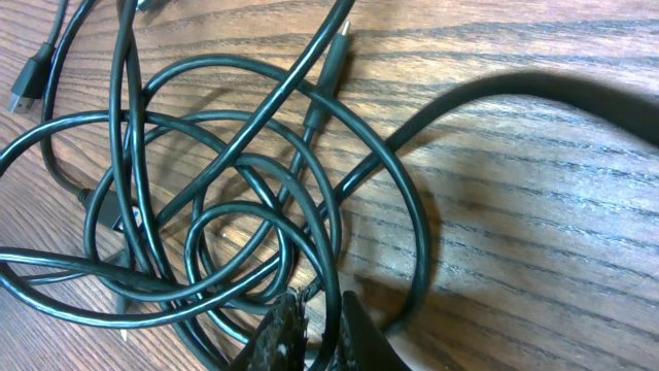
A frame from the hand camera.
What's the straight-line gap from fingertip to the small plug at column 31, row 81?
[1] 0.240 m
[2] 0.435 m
[1] 0.240 m
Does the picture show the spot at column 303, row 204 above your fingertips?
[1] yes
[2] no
[1] yes
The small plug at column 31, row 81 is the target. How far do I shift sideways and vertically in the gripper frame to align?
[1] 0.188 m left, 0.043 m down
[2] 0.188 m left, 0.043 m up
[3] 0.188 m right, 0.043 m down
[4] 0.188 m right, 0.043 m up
[2] 0.188 m left, 0.043 m up
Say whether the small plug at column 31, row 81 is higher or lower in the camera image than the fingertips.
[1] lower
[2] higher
[2] higher
